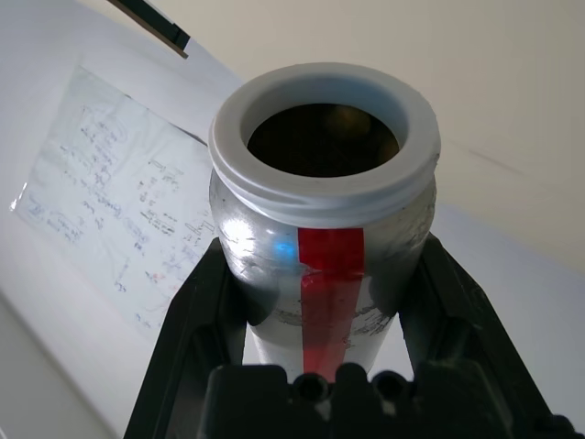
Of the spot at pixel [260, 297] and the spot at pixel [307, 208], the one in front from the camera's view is the spot at pixel [307, 208].
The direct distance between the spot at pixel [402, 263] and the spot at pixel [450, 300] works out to 1.4 cm.
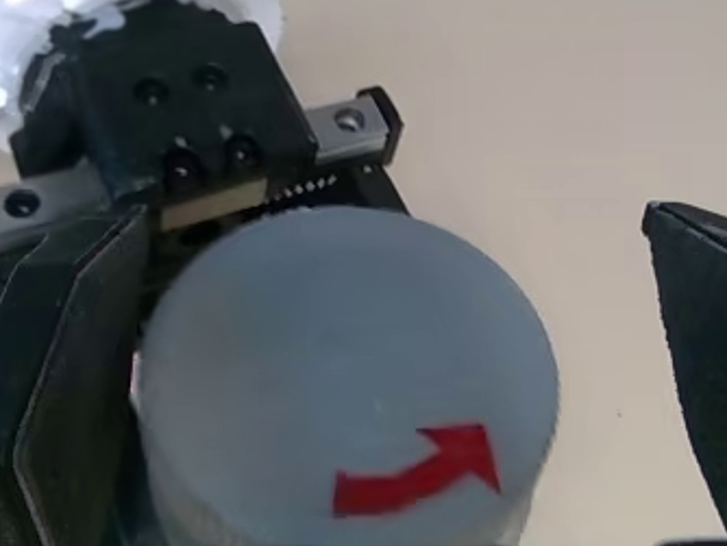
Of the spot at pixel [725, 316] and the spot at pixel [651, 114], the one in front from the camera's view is the spot at pixel [725, 316].
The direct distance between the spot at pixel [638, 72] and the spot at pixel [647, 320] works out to 19.2 cm.
